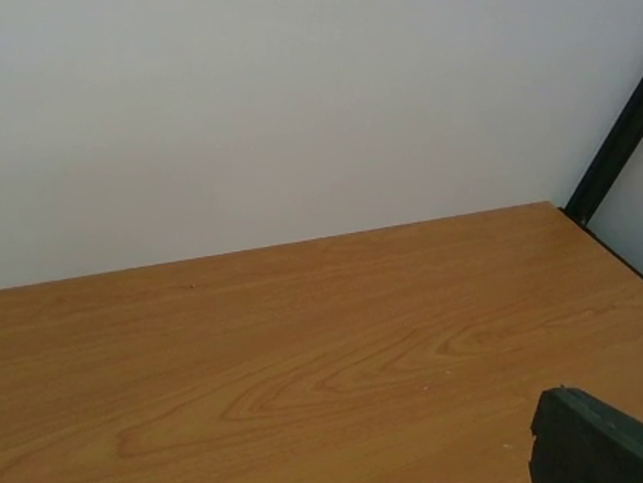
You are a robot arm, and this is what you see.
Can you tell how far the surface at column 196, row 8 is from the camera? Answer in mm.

471 millimetres

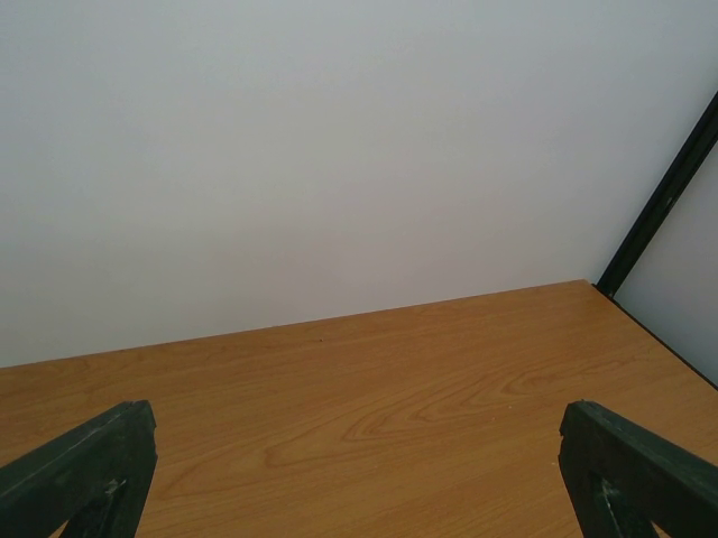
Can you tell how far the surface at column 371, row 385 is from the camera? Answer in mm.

576 millimetres

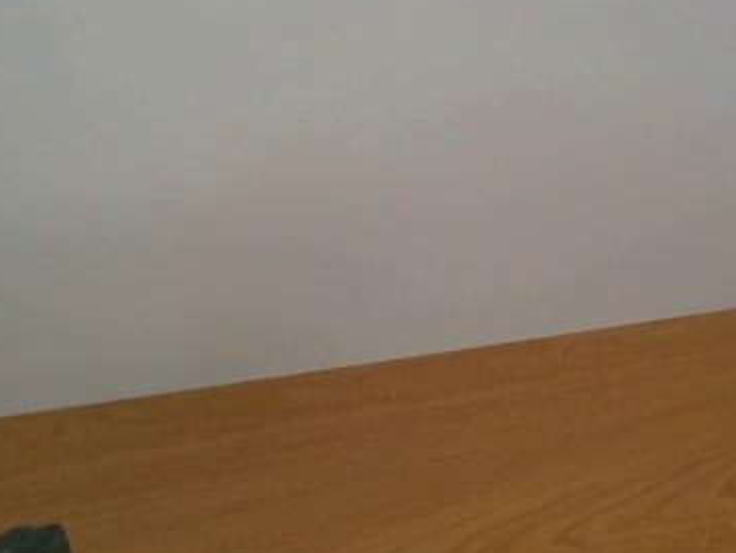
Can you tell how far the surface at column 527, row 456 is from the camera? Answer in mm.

590 millimetres

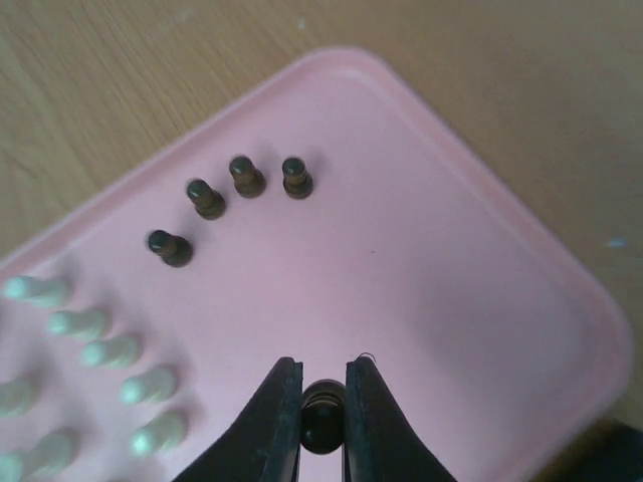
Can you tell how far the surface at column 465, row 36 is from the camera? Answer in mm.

233 millimetres

